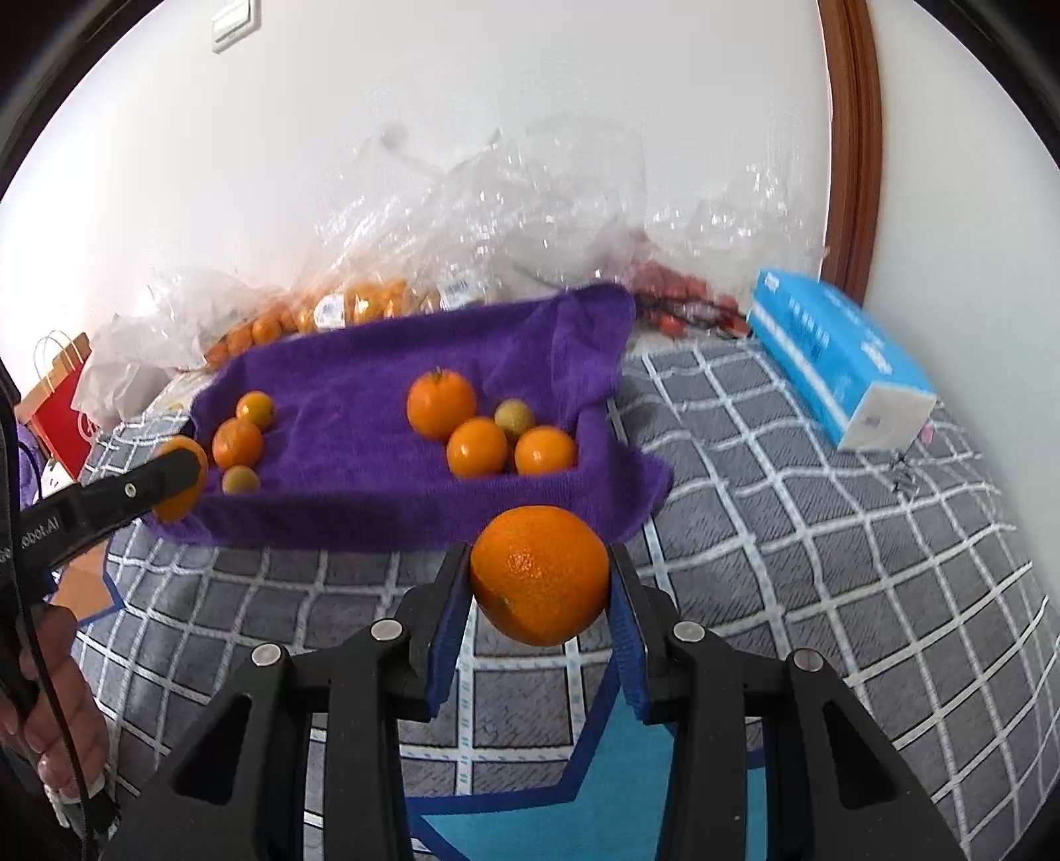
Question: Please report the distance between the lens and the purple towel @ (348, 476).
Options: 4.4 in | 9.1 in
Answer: 9.1 in

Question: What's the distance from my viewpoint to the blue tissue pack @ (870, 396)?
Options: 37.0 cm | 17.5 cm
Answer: 17.5 cm

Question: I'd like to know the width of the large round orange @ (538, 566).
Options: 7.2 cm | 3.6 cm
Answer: 3.6 cm

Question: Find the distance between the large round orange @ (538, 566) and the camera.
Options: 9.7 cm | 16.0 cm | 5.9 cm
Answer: 9.7 cm

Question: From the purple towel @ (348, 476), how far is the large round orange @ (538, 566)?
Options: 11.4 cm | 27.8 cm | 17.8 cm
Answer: 17.8 cm

